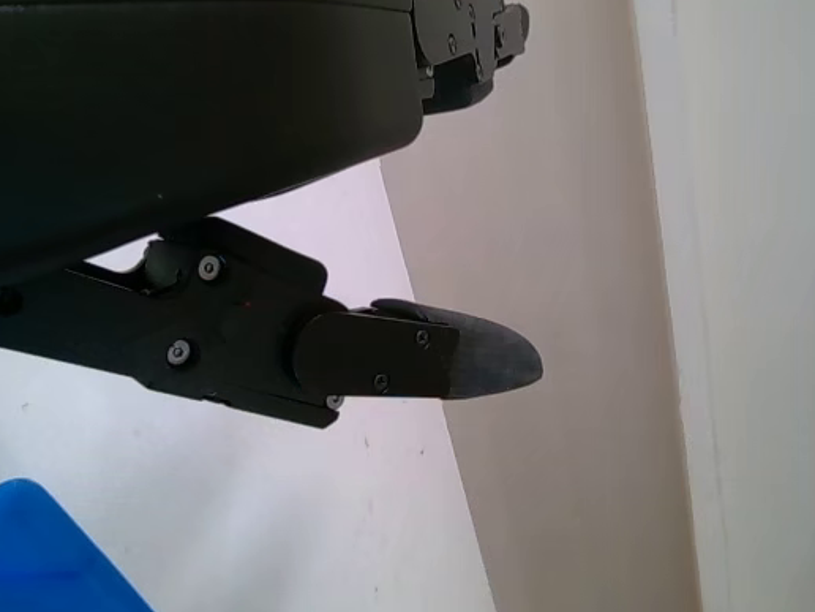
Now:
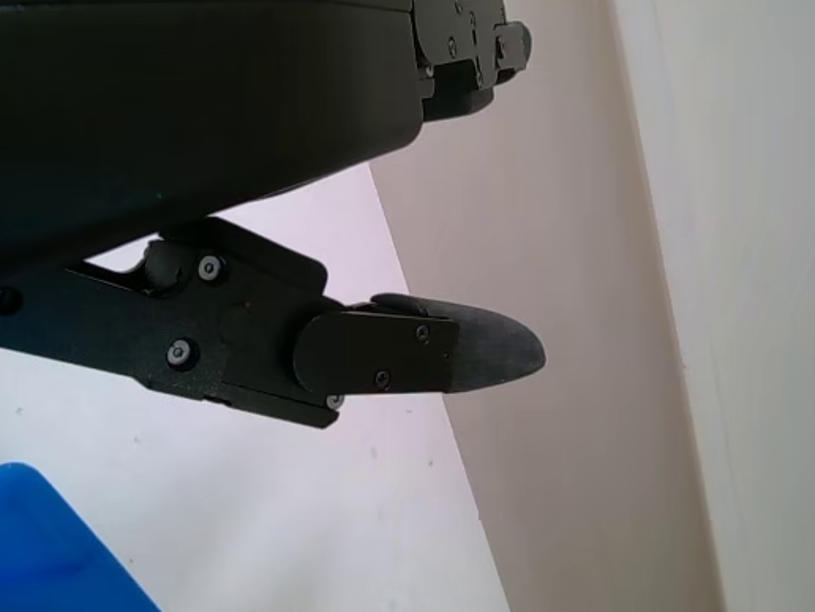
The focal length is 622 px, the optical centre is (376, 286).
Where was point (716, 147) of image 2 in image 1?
[725, 160]
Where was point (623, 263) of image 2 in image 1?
[624, 268]
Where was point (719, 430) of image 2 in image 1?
[707, 437]
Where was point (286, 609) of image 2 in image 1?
[274, 595]
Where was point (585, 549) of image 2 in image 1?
[567, 542]
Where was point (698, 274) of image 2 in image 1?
[698, 284]
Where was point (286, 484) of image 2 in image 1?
[279, 475]
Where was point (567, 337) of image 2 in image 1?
[564, 338]
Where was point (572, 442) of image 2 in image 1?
[562, 439]
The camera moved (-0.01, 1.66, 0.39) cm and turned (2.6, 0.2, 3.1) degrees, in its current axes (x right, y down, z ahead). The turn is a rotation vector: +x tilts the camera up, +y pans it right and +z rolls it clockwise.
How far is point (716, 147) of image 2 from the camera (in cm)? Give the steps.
In image 1: (725, 160)
Lens distortion: small
Without the rotation = (725, 160) rotated by (-2.6, -0.2, -3.1) degrees = (713, 171)
Shift in y = 171 − 147 = 24 px
Pixels from centre = 171 − 286 = -115 px
Depth = (focal length × move down − pixels from centre × move ahead) ÷ shift = (622 × 1.66 − (-115) × 0.39) ÷ 24 = (1032.52 − (-44.85)) ÷ 24 = 1077.37 ÷ 24 = 44.9 cm
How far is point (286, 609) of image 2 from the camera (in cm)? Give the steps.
In image 1: (274, 595)
Lens distortion: small
Without the rotation = (274, 595) rotated by (-2.6, -0.2, -3.1) degrees = (287, 637)
Shift in y = 637 − 609 = 28 px
Pixels from centre = 637 − 286 = 351 px
Depth = (focal length × move down − pixels from centre × move ahead) ÷ shift = (622 × 1.66 − 351 × 0.39) ÷ 28 = (1032.52 − 136.89) ÷ 28 = 895.63 ÷ 28 = 32.0 cm
